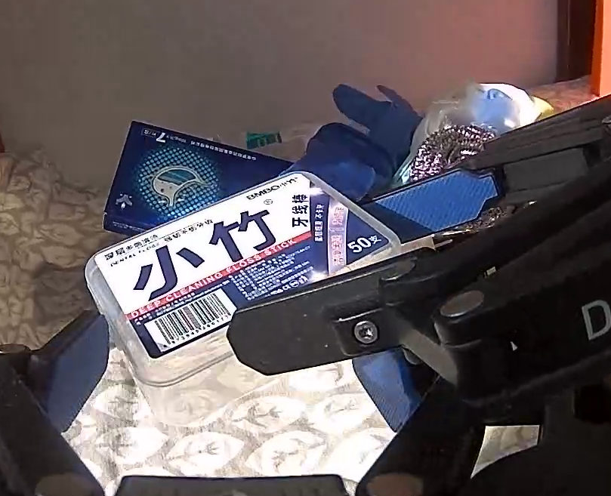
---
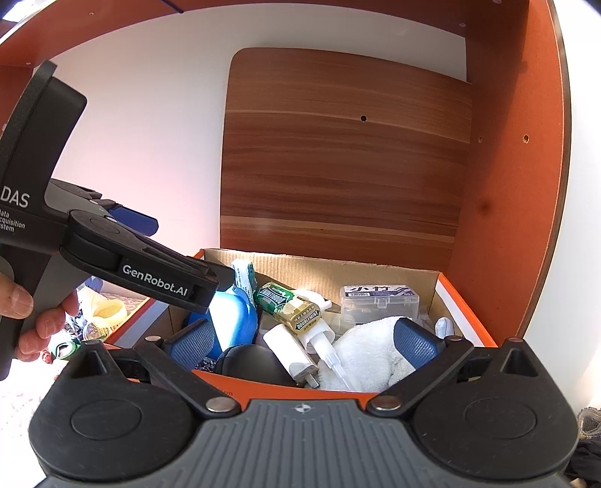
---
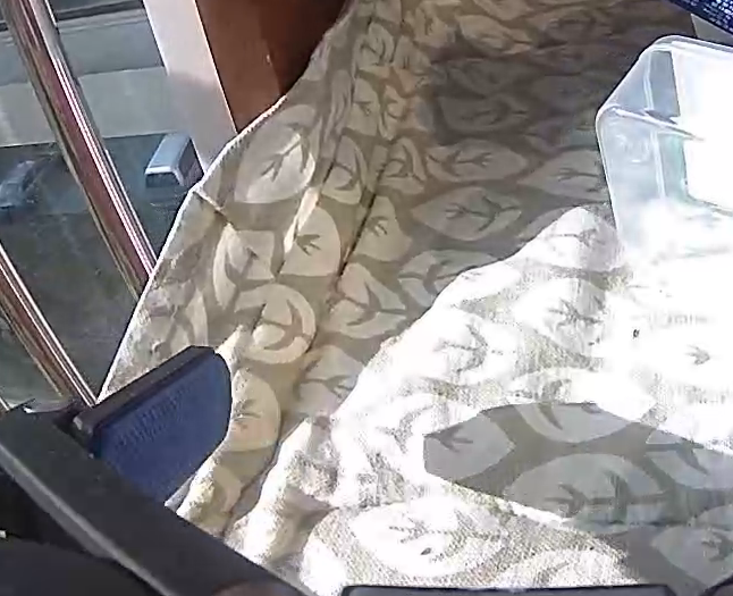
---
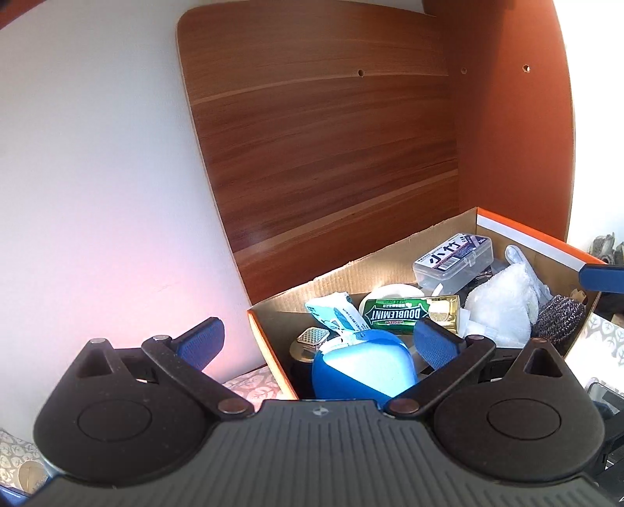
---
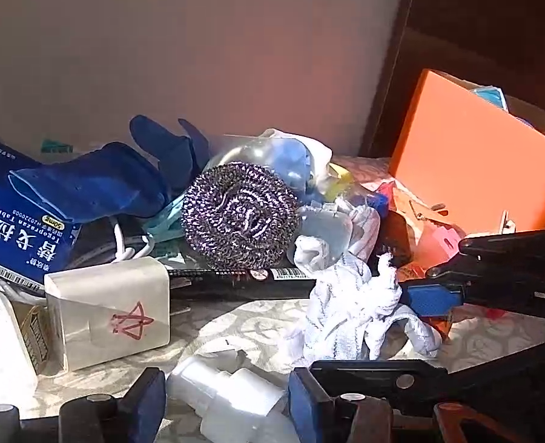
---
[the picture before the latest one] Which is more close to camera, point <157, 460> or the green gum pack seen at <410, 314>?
point <157, 460>
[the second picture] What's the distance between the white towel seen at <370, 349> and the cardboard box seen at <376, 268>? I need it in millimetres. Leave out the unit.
114
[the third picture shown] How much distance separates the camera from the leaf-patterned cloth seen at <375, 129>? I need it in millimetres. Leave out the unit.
224
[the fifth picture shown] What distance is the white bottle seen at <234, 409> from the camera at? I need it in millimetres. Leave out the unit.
130
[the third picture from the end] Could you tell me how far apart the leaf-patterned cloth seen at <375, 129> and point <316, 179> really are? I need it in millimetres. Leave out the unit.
33
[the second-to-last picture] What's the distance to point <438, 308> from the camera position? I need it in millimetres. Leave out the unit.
182
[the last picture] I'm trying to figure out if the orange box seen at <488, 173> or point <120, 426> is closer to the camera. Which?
point <120, 426>
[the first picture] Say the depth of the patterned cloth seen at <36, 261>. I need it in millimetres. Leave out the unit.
285
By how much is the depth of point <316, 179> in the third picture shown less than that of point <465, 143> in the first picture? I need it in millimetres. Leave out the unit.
64
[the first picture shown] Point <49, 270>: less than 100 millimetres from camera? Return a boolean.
false
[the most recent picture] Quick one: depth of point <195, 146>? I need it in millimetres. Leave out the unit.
276
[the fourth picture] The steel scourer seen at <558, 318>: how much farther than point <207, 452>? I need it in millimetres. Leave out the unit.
125
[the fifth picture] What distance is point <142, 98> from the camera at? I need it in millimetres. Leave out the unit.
318
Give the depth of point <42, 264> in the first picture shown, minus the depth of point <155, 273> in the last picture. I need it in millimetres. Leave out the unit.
128
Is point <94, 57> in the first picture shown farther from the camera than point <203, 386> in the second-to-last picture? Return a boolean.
true
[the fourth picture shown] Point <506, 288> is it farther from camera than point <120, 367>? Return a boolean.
true
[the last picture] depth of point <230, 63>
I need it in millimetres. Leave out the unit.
341
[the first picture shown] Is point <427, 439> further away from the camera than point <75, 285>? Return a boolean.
false
